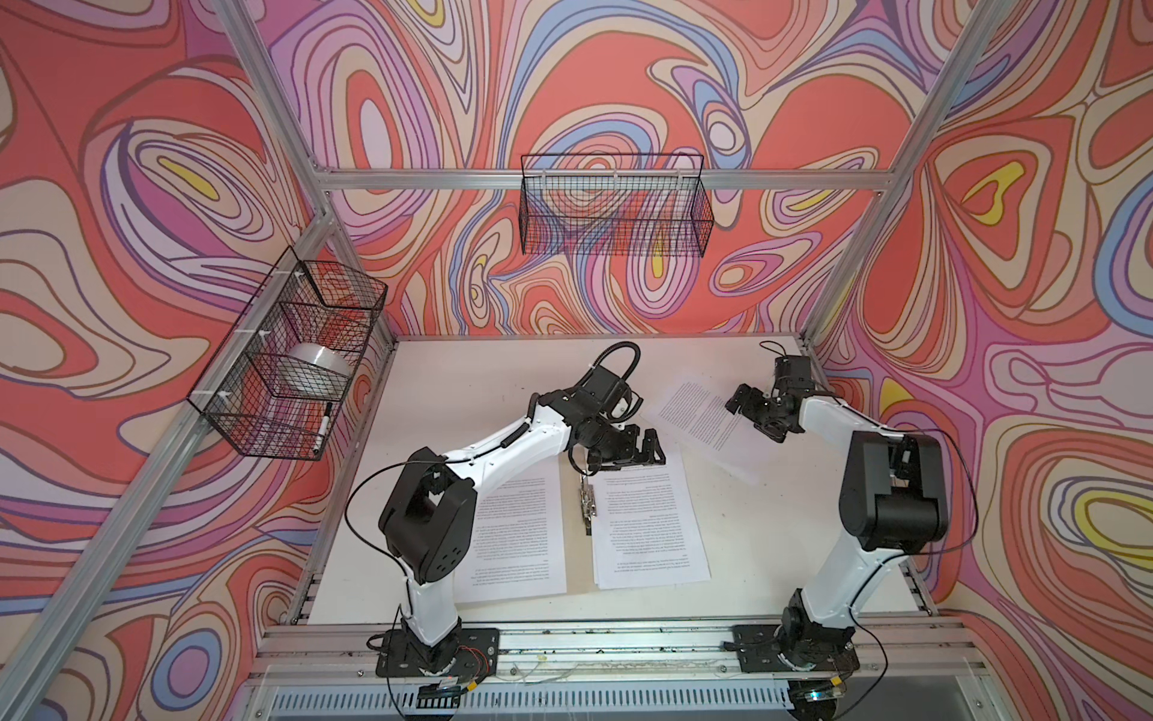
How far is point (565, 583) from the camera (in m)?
0.818
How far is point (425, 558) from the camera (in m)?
0.473
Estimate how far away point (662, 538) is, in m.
0.880
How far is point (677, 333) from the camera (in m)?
1.265
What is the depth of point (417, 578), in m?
0.498
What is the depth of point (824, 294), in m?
1.194
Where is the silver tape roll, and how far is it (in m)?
(311, 370), 0.711 m
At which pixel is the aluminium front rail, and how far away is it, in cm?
(934, 647), 77.5 cm
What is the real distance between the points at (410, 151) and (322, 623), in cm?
91.0
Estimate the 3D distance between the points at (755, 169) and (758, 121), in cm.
9.5
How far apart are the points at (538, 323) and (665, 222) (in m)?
0.433
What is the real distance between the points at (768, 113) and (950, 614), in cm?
100.3
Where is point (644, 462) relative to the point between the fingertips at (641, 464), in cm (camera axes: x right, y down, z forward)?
-0.8, -2.1, -9.7
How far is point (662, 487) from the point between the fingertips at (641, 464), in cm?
13.6
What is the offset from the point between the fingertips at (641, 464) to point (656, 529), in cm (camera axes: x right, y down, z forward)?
3.6, 14.1, 5.0
